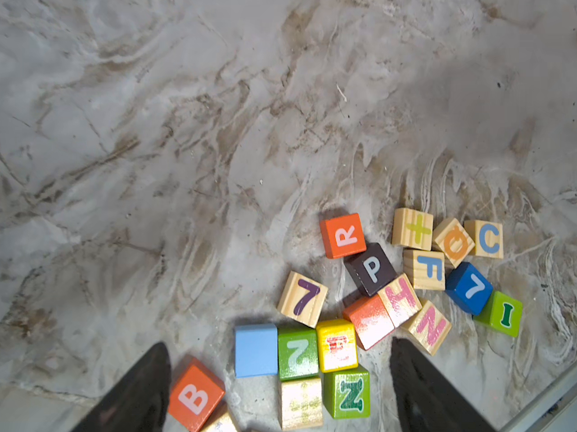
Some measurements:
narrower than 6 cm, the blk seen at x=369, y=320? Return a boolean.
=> true
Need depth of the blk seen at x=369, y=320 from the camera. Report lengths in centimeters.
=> 23.6 cm
